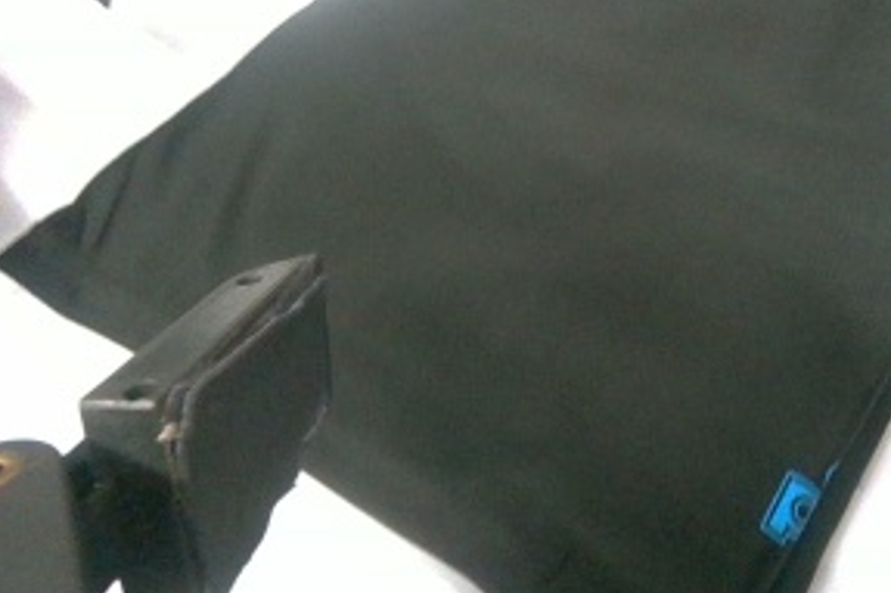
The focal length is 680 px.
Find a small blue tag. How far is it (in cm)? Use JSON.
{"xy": [796, 498], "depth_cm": 12.4}
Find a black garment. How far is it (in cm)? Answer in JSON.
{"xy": [622, 135], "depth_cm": 17.5}
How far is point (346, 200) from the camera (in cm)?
18.3
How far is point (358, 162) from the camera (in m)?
0.190
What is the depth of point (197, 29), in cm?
23.9
